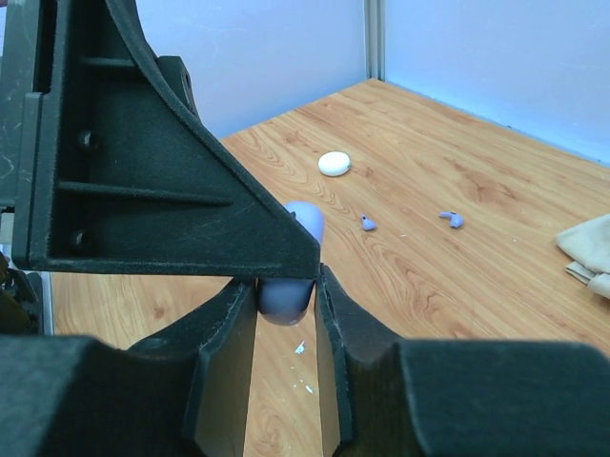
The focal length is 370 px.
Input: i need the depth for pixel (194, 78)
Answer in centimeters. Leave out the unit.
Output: 67.1
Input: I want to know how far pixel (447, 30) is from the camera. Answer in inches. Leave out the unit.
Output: 25.8
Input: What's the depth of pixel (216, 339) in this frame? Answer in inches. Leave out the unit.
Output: 3.0
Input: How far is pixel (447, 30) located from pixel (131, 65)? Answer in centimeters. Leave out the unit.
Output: 69.5
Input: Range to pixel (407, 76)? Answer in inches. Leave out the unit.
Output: 31.1
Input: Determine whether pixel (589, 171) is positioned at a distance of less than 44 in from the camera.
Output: Yes
